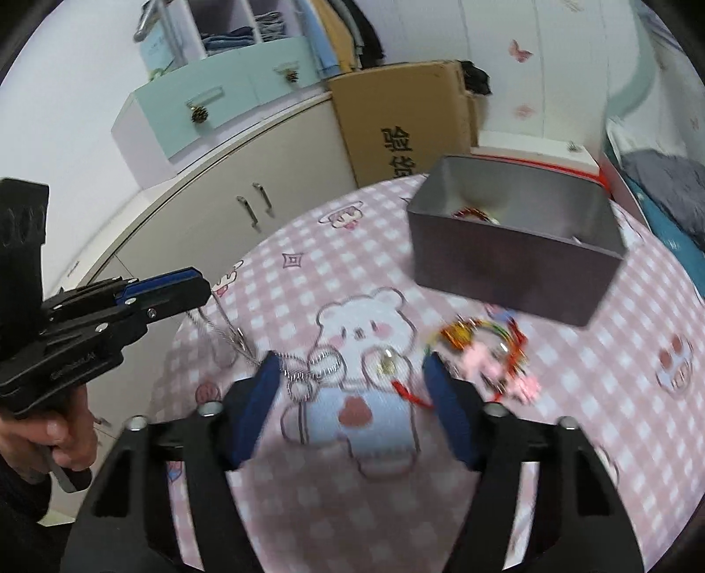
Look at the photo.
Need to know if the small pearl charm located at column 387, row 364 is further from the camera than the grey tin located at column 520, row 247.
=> yep
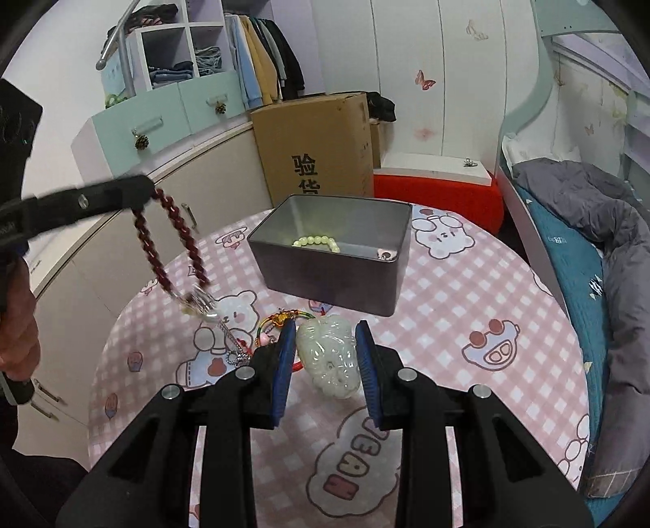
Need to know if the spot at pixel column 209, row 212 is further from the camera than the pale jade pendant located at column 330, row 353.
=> yep
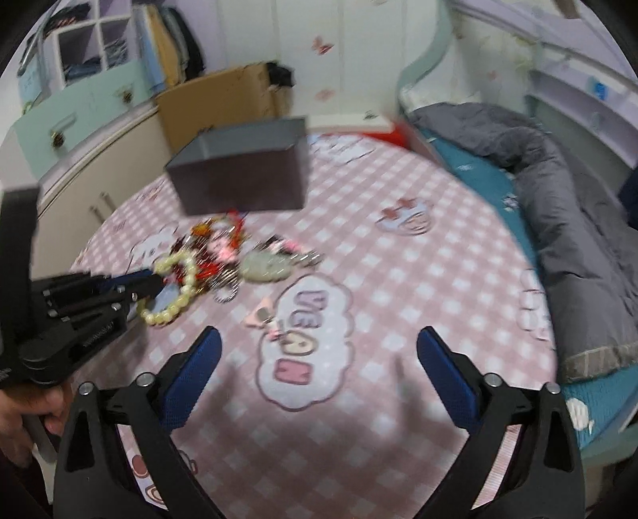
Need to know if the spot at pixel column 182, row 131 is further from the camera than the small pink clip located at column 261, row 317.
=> yep
